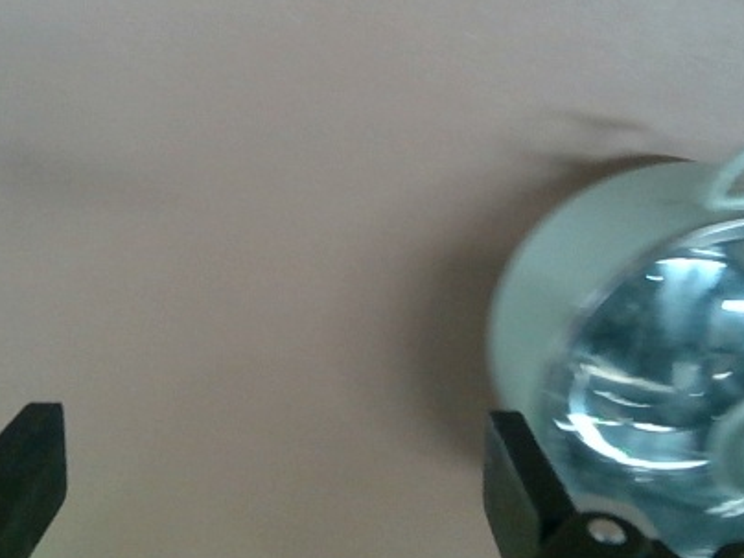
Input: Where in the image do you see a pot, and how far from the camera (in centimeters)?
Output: column 590, row 280, 39 centimeters
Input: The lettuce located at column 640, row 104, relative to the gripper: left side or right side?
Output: I can't find the lettuce in this picture.
